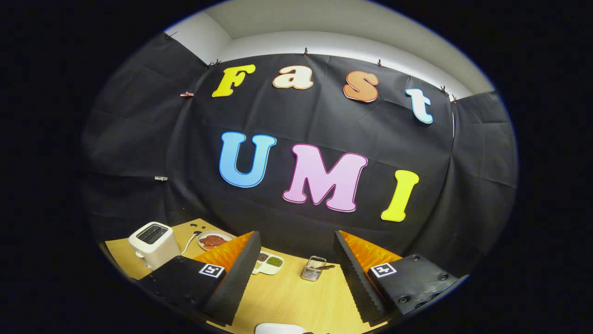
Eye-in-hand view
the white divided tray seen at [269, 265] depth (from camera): 52.7 cm
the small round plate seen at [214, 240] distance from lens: 60.4 cm
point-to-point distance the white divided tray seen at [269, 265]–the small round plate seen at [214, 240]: 31.5 cm
